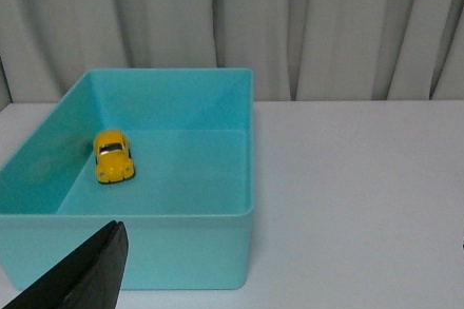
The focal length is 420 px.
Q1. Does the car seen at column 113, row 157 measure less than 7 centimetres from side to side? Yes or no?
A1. Yes.

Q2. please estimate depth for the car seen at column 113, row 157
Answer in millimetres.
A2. 517

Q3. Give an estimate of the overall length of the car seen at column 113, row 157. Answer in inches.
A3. 2.7

